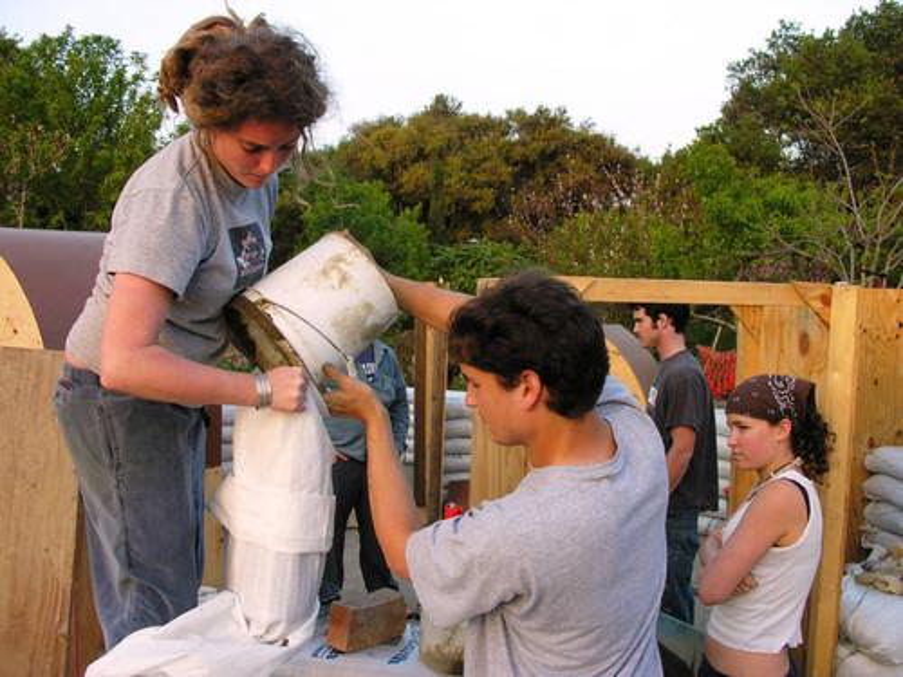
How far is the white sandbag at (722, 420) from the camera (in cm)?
632.4
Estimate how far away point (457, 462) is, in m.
6.820
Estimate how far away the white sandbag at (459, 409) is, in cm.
686.3
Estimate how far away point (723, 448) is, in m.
6.258
